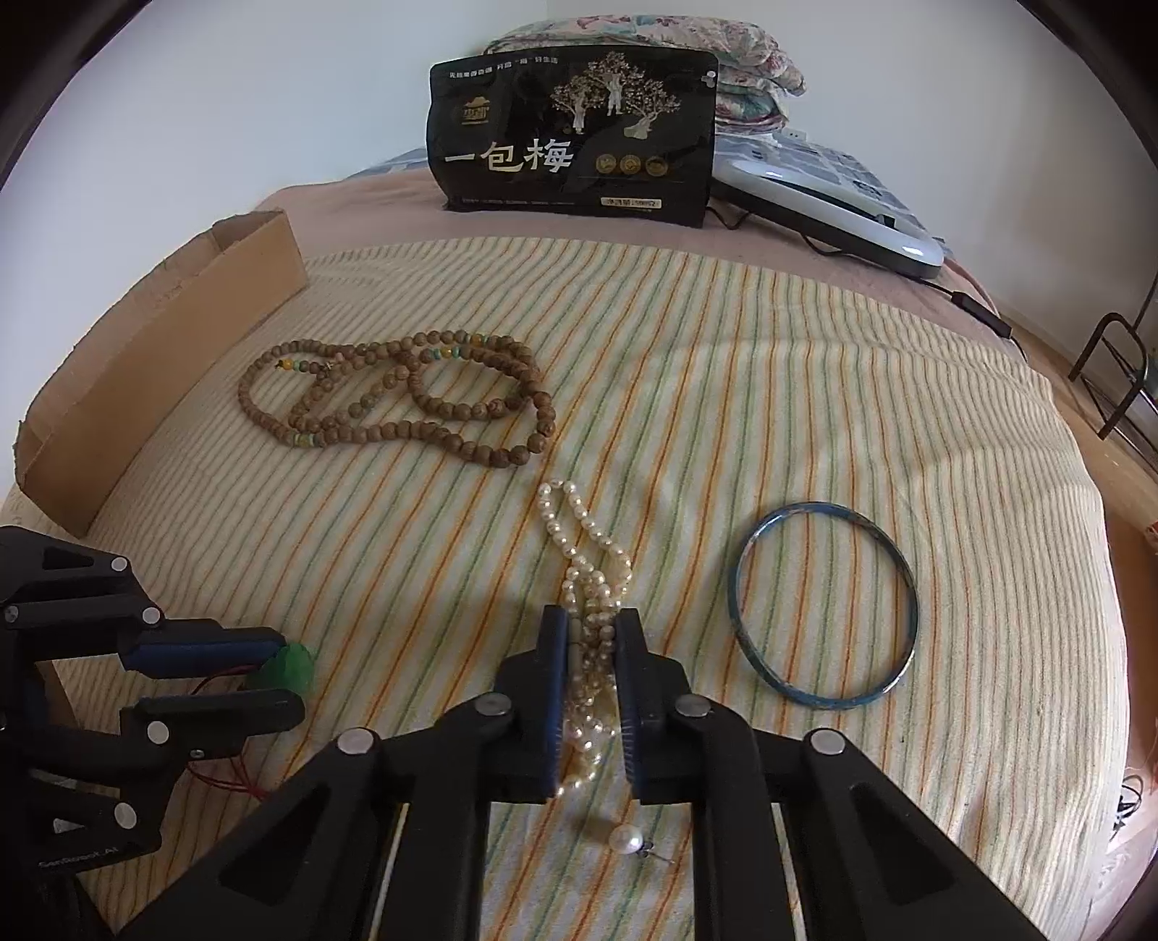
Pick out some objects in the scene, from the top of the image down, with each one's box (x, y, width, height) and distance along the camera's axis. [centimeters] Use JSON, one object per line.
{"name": "brown wooden bead necklace", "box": [237, 330, 319, 138], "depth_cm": 18.5}
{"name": "pearl earring", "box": [607, 824, 66, 40], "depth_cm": 8.7}

